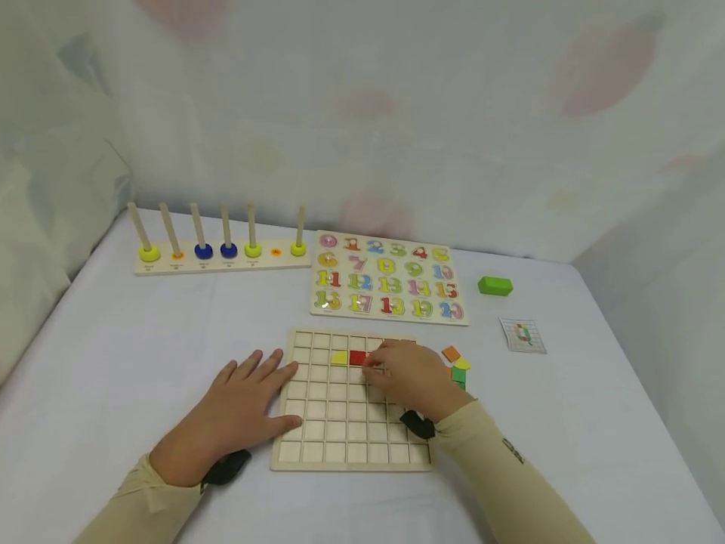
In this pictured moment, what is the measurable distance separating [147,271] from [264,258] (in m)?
0.193

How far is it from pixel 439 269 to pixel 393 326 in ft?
0.658

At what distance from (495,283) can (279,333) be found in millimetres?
453

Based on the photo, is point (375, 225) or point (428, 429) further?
point (375, 225)

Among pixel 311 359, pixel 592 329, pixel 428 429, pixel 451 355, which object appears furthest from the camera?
pixel 592 329

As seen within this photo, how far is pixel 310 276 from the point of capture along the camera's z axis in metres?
0.671

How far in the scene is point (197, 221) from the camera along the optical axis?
1.893ft

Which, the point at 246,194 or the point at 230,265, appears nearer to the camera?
the point at 230,265

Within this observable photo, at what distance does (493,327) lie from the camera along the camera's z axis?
0.685m

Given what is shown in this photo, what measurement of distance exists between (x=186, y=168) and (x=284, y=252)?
0.255 metres

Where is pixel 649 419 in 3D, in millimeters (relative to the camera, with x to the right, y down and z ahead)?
(498, 283, 600)

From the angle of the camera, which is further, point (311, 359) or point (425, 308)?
point (425, 308)

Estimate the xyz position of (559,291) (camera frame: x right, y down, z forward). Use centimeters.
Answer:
(44.4, 5.0, 78.5)

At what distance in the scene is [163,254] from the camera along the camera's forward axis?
641 mm

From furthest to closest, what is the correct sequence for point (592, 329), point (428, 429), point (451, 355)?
point (592, 329)
point (451, 355)
point (428, 429)

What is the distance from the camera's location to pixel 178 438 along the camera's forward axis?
0.376 meters

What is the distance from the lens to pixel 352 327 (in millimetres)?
619

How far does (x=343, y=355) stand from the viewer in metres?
0.578

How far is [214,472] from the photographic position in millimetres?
411

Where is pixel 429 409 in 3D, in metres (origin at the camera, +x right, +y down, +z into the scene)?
(0.083, 0.189, 0.437)

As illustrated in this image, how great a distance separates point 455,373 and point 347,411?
202mm

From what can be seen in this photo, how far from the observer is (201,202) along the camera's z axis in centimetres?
75.5

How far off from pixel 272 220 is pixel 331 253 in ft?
0.595
